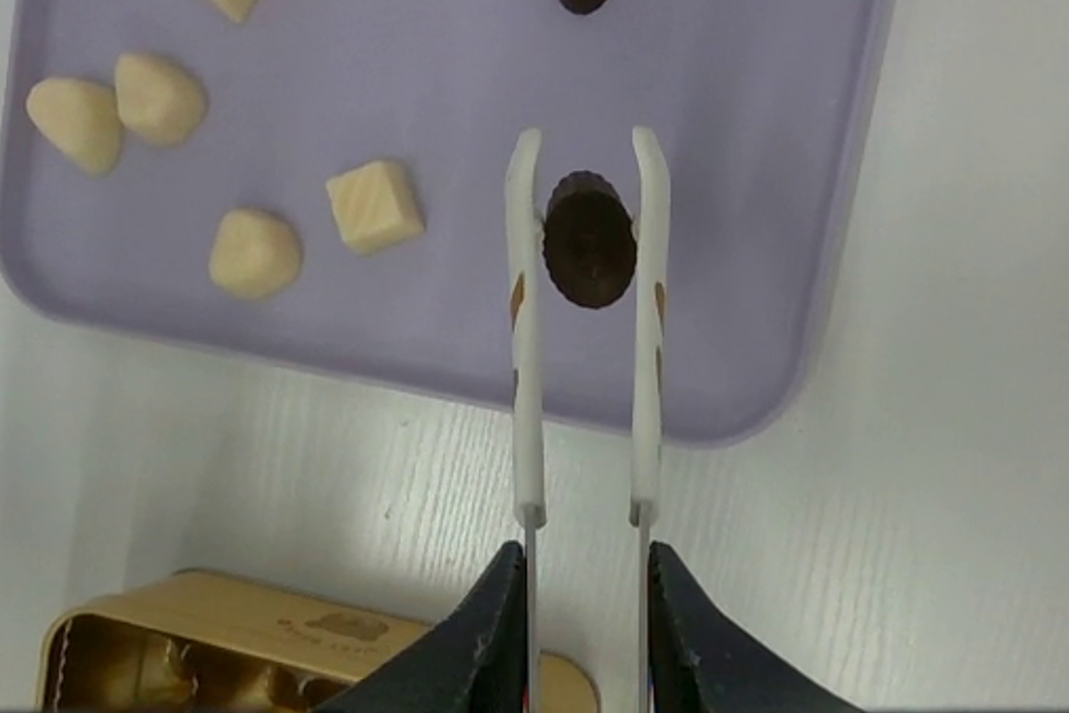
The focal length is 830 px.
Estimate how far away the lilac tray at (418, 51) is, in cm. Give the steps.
Real span ≈ 31.3 cm
Opposite edges: (8, 103), (848, 196)
Apparent span = √((848 − 8)² + (196 − 103)²) = 845 px
Distance = focal length × real span ÷ apparent span = 830 × 31.3 ÷ 845 = 30.7 cm
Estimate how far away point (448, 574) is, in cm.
30.5
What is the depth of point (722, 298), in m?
0.281
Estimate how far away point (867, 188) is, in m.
0.273
